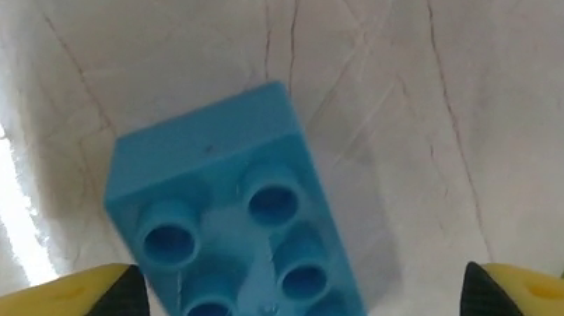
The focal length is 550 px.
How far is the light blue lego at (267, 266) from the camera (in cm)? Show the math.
True span ≈ 2.9 cm
Opposite edges: (163, 305), (338, 241)
Span in the image = √((338 - 163)² + (305 - 241)²) = 186 px
Distance = focal length · true span / span in the image = 550 · 2.9 / 186 = 8.6 cm
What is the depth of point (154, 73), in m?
0.093
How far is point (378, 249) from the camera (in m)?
0.118
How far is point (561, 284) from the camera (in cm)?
7.8
